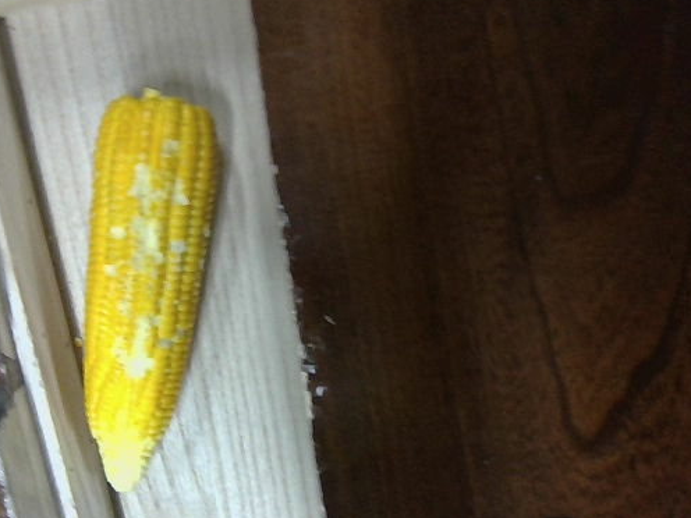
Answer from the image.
**Does a 71 mm opening suffice to grasp the corn across its width?
A: Yes
B: No**
A: Yes

**Measure longest side of the corn.
A: 117 mm
B: 175 mm
C: 78 mm
D: 52 mm**
B: 175 mm

